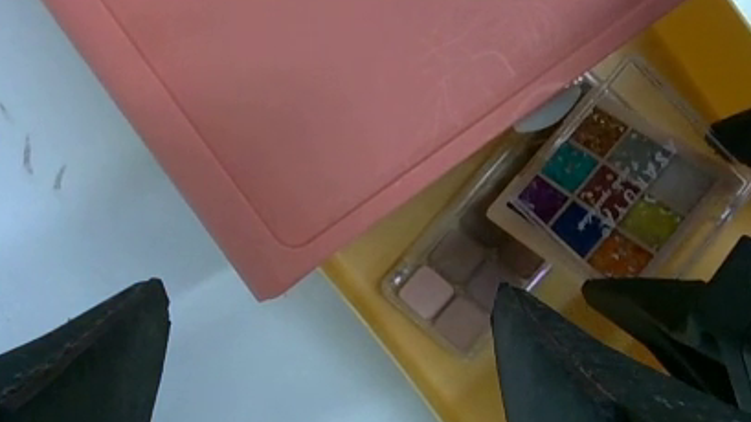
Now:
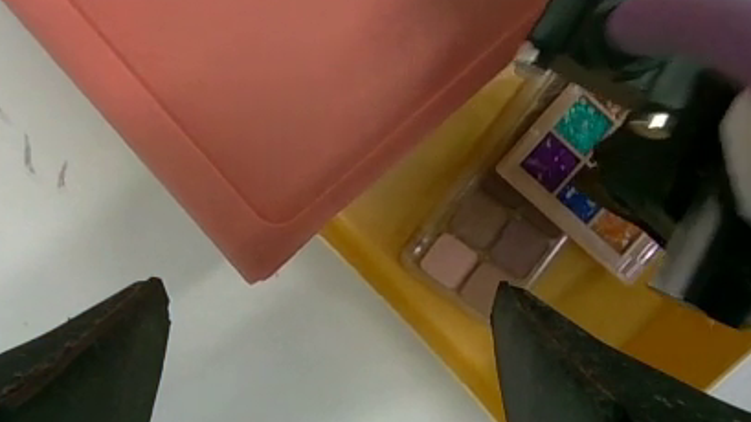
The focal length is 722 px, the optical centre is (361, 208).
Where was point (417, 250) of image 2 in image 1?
[397, 280]
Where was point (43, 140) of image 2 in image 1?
[43, 142]
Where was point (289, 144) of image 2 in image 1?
[308, 173]
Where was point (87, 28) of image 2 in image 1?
[130, 50]
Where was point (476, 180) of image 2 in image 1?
[459, 216]
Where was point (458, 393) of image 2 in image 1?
[424, 418]
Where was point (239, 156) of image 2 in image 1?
[261, 181]
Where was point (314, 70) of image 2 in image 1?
[337, 109]
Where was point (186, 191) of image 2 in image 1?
[208, 209]
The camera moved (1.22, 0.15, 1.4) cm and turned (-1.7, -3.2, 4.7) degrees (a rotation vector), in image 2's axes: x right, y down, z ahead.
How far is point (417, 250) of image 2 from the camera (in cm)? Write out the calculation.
In image 1: (397, 280)
Lens distortion: small
Corrected for the turn = (397, 280) rotated by (1.7, 3.2, -4.7) degrees = (442, 254)
Parallax in x = 442 - 417 = 25 px
Pixels from centre = 442 - 361 = 81 px
Depth = (focal length × move right - pixels from centre × move ahead) / parallax = (722 × 1.22 - 81 × 1.4) / 25 = (880.84 - 113.4) / 25 = 767.44 / 25 = 30.7 cm
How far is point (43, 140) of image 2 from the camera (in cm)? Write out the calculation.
In image 1: (43, 142)
Lens distortion: small
Corrected for the turn = (43, 142) rotated by (1.7, 3.2, -4.7) degrees = (84, 146)
Parallax in x = 84 - 43 = 41 px
Pixels from centre = 84 - 361 = -277 px
Depth = (focal length × move right - pixels from centre × move ahead) / parallax = (722 × 1.22 - (-277) × 1.4) / 41 = (880.84 - (-387.8)) / 41 = 1268.64 / 41 = 30.9 cm
